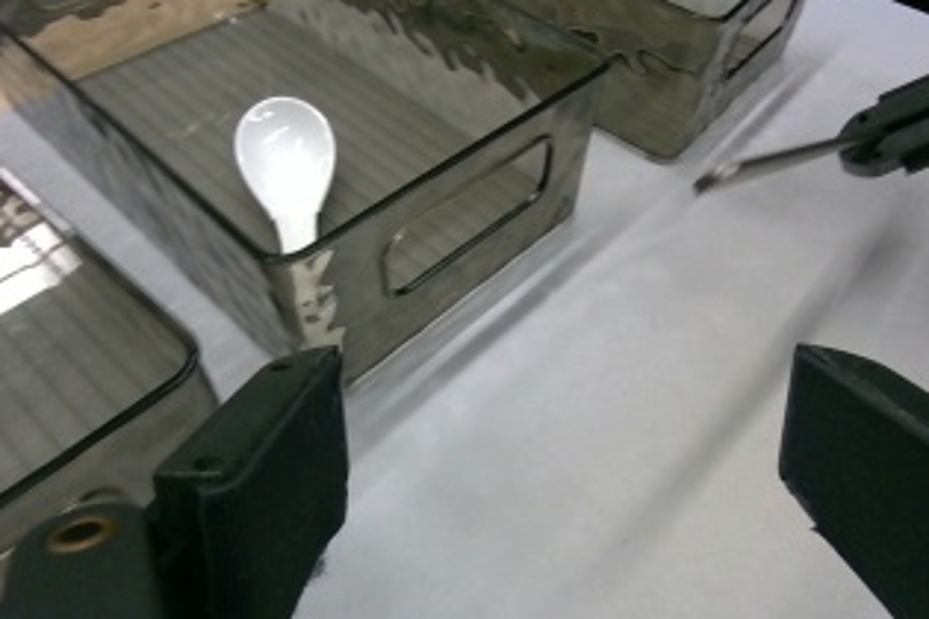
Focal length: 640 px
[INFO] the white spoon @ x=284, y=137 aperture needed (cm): 4
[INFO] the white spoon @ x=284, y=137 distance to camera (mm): 286
